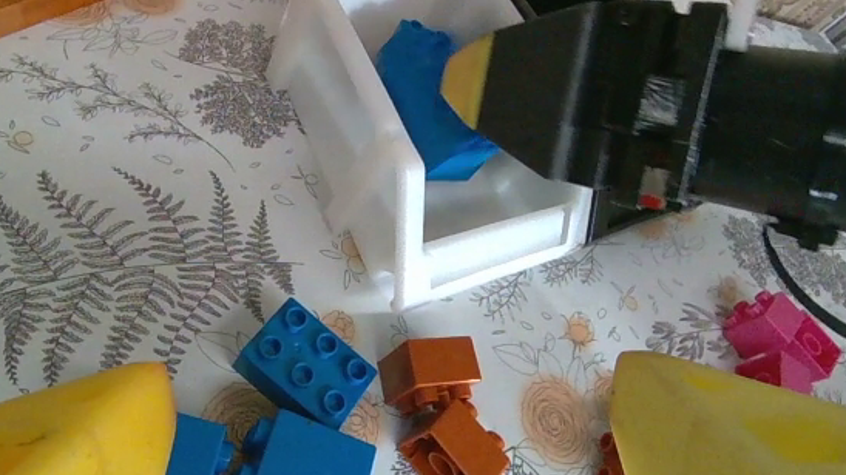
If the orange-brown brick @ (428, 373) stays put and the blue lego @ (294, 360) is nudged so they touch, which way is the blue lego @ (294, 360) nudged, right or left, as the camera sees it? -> right
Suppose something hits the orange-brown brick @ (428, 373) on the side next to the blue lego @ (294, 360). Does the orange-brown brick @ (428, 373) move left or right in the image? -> right
